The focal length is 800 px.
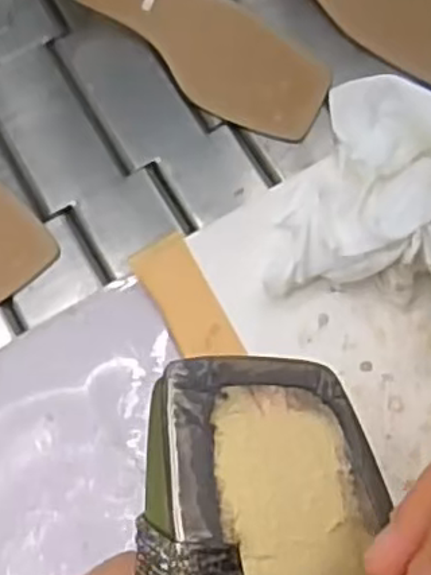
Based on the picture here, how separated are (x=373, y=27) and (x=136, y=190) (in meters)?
0.200

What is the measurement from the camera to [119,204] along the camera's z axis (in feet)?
1.746

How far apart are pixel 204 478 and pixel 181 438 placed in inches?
0.49

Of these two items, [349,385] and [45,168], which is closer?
[349,385]

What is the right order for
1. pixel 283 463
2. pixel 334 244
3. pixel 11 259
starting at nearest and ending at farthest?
pixel 283 463, pixel 334 244, pixel 11 259

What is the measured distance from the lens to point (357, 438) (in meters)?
0.248

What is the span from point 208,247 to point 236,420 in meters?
0.248

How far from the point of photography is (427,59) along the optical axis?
0.540 metres

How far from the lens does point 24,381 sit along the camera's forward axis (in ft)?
1.491

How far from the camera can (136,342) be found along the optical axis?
0.450 meters

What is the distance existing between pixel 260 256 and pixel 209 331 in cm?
5.3

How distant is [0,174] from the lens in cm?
54.8

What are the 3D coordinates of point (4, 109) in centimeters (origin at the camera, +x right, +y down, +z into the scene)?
(-14.8, -12.4, 56.8)

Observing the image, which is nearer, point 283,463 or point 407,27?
point 283,463

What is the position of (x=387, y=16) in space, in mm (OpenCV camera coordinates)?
(118, -185, 557)

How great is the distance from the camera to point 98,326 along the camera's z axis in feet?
1.524

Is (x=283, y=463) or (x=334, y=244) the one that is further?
(x=334, y=244)

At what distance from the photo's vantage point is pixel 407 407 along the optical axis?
41.8 centimetres

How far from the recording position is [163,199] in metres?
0.539

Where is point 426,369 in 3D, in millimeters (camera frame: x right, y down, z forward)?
(113, 45, 425)

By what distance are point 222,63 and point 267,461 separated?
39.4cm

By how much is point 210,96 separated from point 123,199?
0.097 m

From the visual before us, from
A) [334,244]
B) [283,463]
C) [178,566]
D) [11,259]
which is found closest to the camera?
[178,566]
